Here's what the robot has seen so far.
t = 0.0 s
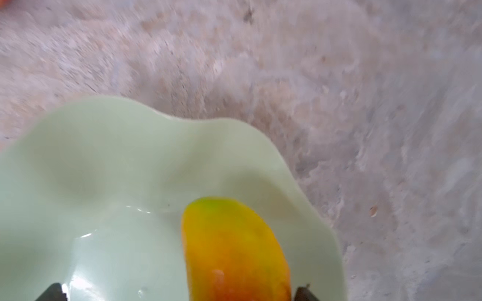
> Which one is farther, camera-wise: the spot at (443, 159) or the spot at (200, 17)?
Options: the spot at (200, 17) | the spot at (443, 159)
the spot at (443, 159)
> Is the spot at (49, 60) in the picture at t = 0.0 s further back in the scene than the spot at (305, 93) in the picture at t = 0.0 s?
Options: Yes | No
No
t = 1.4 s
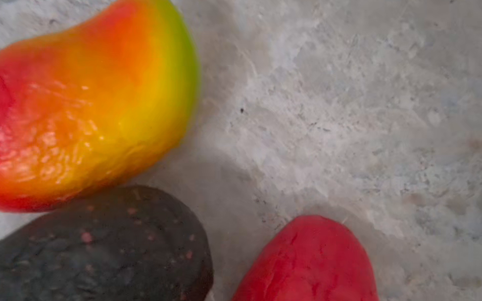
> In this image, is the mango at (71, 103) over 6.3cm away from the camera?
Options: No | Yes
Yes
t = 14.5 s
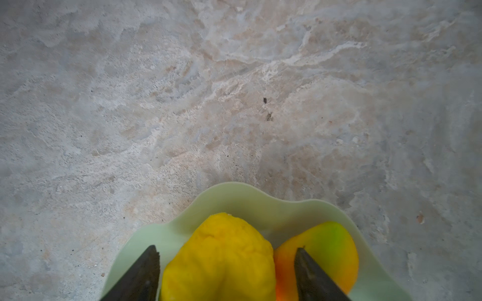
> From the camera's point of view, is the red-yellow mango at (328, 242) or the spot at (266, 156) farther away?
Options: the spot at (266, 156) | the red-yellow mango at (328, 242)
the spot at (266, 156)
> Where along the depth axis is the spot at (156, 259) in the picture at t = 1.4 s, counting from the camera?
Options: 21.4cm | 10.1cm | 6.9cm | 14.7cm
10.1cm
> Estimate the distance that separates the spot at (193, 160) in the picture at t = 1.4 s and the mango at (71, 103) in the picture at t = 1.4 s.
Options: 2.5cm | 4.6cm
4.6cm
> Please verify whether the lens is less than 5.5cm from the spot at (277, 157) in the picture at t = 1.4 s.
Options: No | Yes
No
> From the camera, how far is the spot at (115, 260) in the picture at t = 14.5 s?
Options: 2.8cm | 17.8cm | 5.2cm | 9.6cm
17.8cm
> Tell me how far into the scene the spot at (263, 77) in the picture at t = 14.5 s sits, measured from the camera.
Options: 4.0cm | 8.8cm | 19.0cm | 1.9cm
19.0cm
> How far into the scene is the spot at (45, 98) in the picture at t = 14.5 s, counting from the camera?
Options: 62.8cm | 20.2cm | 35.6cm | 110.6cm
20.2cm
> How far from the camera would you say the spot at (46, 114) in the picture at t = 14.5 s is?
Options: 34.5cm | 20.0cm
20.0cm
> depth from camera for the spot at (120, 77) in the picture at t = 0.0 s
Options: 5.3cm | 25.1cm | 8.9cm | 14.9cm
14.9cm
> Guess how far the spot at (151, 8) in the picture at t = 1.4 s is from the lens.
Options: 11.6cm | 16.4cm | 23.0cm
11.6cm
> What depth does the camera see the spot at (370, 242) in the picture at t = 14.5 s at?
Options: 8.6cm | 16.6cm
16.6cm
